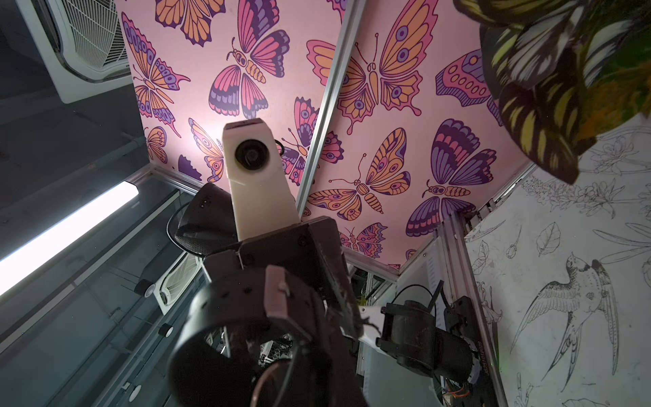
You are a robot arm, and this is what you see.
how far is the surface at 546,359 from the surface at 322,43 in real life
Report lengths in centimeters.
Measured in 3D, the distance from the surface at 322,43 to the surface at 546,359 is 56.7 cm.

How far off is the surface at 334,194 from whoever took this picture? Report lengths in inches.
The surface at 334,194 sits 26.1 in from the camera.

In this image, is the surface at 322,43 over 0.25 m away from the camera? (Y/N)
Y

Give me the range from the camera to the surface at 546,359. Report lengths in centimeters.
Measured from the camera, the surface at 546,359 is 27.9 cm away.

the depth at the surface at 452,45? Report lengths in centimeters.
The surface at 452,45 appears at a camera distance of 39.6 cm.

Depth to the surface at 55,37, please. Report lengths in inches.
The surface at 55,37 has a depth from the camera of 48.7 in.

